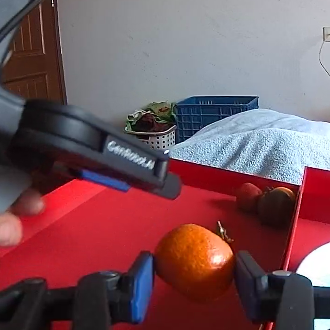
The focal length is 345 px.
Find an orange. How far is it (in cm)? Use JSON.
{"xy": [195, 262], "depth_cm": 12.8}
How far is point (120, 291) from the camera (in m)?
0.101
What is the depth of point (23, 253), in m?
0.296
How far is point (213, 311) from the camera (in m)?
0.244
